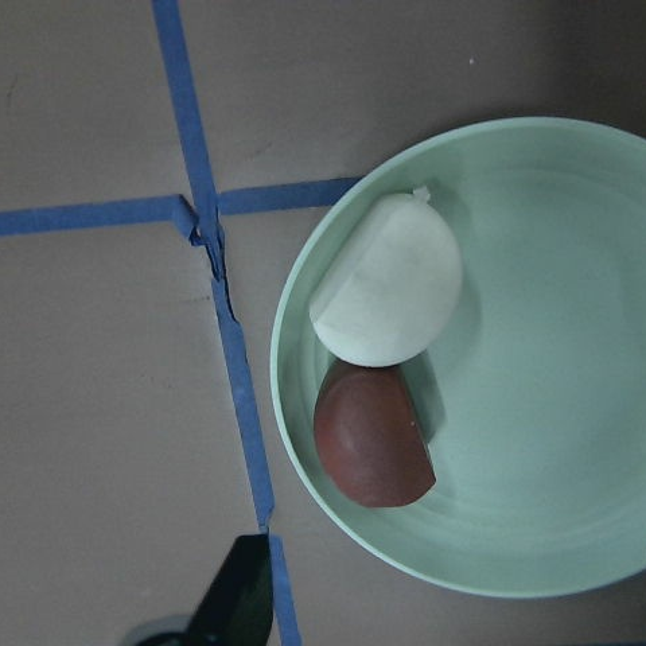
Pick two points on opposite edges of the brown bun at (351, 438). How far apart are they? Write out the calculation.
True size ≈ 4.0 cm
Endpoints: (316, 450), (415, 419)
Size in the image = √((415 - 316)² + (450 - 419)²) = 104 px
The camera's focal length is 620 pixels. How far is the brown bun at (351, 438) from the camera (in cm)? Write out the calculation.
Distance = focal length × true size / size in the image = 620 × 4.0 / 104 = 23.8 cm
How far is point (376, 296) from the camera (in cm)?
22.0
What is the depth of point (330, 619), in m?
0.318
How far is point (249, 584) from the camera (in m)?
0.127
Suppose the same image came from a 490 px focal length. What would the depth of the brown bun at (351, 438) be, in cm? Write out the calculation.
Distance = focal length × true size / size in the image = 490 × 4.0 / 104 = 18.8 cm
